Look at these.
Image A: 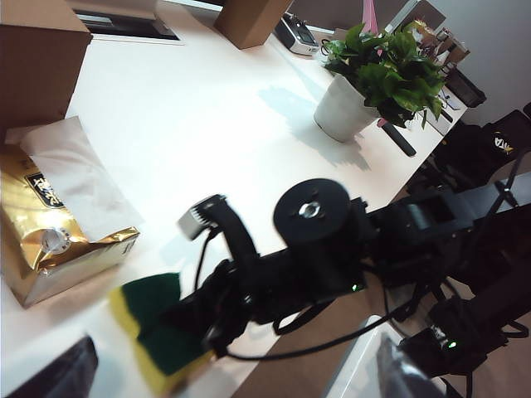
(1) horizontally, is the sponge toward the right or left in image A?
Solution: left
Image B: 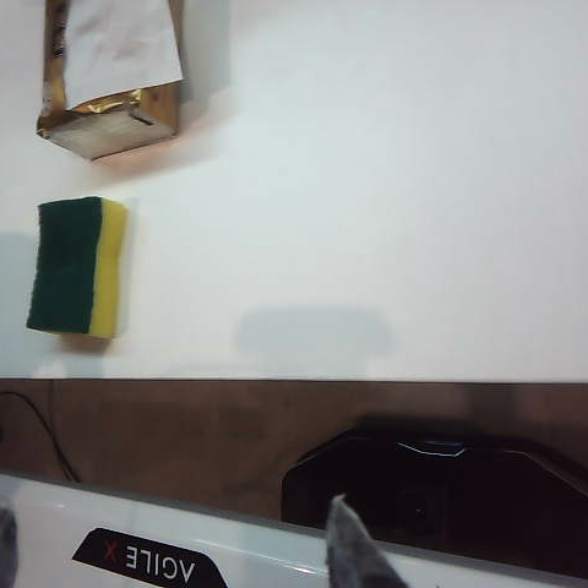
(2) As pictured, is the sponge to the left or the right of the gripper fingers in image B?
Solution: left
